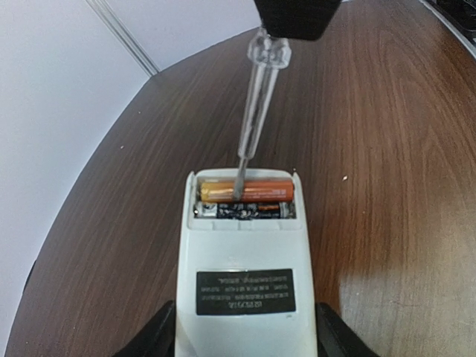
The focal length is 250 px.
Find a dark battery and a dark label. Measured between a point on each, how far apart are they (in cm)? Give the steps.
Dark battery: pixel (280, 210), depth ≈ 11.2 cm
Dark label: pixel (258, 291), depth ≈ 8.7 cm
Offset across the image ≈ 3.0 cm
Depth offset = 11.2 - 8.7 = 2.5 cm
Distance = sqrt(offset across the image^2 + depth offset^2) = sqrt(3.0^2 + 2.5^2) = 3.9 cm
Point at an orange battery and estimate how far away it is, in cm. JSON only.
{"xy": [278, 190], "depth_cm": 11.4}
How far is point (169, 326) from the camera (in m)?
0.076
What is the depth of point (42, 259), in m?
0.360
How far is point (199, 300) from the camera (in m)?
0.085
